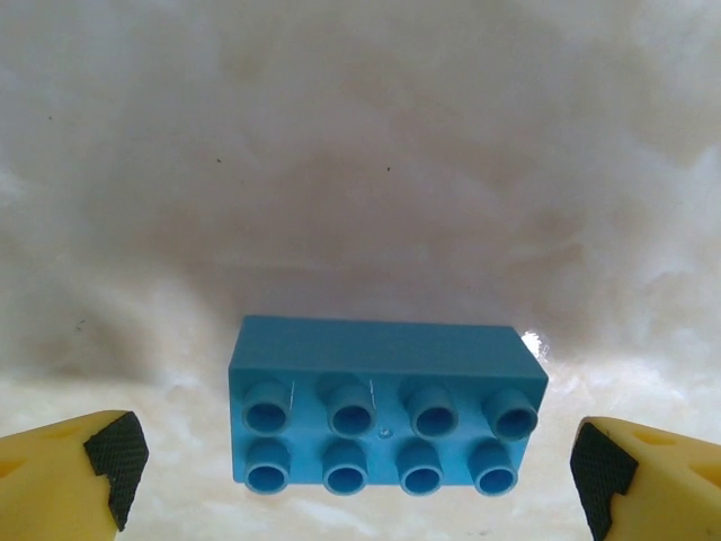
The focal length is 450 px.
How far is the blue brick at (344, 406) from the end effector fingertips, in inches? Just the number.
0.6
